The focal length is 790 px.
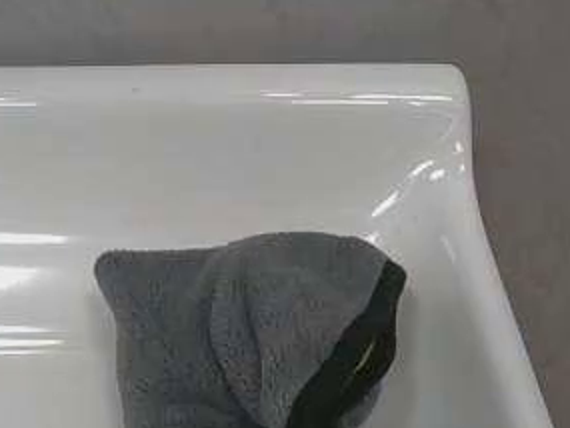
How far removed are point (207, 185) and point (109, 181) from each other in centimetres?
3.7

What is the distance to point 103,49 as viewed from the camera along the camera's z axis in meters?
0.305

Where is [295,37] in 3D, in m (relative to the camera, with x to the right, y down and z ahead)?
(0.003, -0.068, 0.310)

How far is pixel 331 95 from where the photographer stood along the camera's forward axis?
29.6 centimetres

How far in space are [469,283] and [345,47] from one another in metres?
0.111

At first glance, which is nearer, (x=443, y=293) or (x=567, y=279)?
(x=443, y=293)

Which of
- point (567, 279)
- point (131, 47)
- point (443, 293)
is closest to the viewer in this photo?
point (443, 293)

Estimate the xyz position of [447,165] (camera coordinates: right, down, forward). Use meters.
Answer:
(0.058, -0.017, 0.289)

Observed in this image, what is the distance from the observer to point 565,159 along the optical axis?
0.365 meters

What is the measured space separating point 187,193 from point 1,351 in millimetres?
91

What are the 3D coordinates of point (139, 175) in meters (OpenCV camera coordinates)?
(-0.056, -0.014, 0.295)

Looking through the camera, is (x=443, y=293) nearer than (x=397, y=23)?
Yes

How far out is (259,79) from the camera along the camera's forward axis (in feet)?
0.972

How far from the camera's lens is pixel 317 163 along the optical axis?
296 mm

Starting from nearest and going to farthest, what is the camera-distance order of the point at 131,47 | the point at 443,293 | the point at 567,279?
1. the point at 443,293
2. the point at 131,47
3. the point at 567,279

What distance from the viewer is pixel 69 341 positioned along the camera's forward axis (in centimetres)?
28.3

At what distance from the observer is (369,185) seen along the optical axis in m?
0.296

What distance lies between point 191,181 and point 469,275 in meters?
0.108

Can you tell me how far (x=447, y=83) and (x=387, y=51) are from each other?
3.2cm

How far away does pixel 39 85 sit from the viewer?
0.287 m

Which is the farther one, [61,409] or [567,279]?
[567,279]

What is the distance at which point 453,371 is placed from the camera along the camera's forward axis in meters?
0.244

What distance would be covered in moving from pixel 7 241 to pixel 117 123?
0.063 metres
